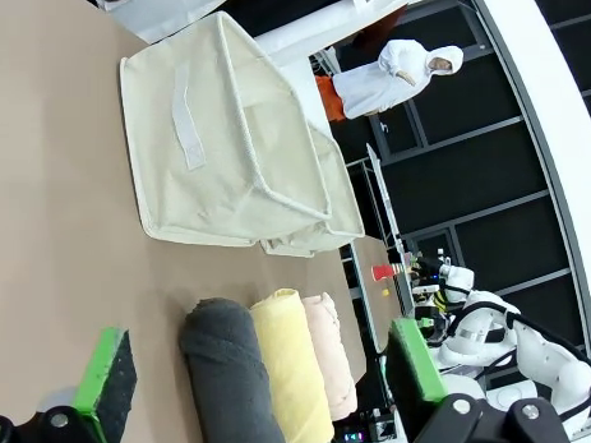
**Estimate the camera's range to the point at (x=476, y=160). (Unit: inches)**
I'd say 176.9in.

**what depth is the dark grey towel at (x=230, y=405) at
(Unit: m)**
0.412m or so.

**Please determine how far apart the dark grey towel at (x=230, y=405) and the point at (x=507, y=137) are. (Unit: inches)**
Just about 185.6in.

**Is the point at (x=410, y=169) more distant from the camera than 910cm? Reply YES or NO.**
NO.

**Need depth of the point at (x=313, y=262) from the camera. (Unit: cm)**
101.0cm.

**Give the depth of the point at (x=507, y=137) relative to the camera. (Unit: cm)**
441.4cm or so.

